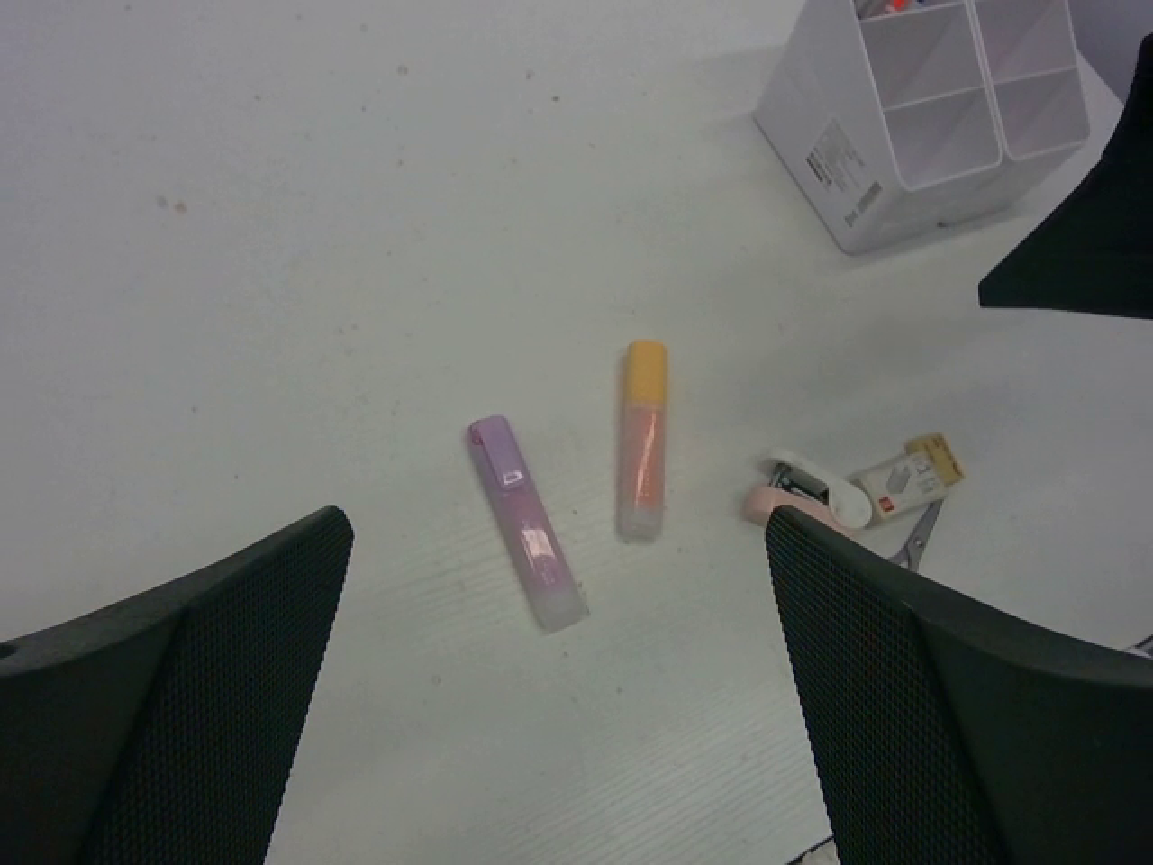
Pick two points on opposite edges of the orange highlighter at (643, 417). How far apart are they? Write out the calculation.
Physical size ≈ 11.7 cm
Edges: (640, 539), (645, 341)
Size in pixels = √((645 - 640)² + (539 - 341)²) = 198 px
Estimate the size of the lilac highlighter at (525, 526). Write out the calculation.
Physical size ≈ 11.7 cm
Edges: (480, 420), (567, 626)
Size in pixels = √((567 - 480)² + (626 - 420)²) = 224 px
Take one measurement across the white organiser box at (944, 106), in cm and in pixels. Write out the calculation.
Physical size ≈ 22.0 cm
Edges: (768, 138), (1080, 83)
Size in pixels = √((1080 - 768)² + (138 - 83)²) = 317 px
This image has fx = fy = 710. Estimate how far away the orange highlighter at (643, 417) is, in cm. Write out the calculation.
Distance = focal length · physical size / size in pixels = 710 · 11.7 / 198 = 42.0 cm
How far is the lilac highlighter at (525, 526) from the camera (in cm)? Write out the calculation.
Distance = focal length · physical size / size in pixels = 710 · 11.7 / 224 = 37.1 cm
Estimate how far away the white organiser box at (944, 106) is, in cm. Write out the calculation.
Distance = focal length · physical size / size in pixels = 710 · 22.0 / 317 = 49.3 cm
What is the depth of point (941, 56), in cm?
47.3
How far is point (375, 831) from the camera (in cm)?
31.0
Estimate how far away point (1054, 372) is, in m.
0.499
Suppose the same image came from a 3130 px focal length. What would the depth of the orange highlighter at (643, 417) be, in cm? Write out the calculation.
Distance = focal length · physical size / size in pixels = 3130 · 11.7 / 198 = 185.0 cm
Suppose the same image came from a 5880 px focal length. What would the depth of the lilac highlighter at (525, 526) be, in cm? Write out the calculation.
Distance = focal length · physical size / size in pixels = 5880 · 11.7 / 224 = 307.1 cm
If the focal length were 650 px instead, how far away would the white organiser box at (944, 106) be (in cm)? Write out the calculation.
Distance = focal length · physical size / size in pixels = 650 · 22.0 / 317 = 45.1 cm
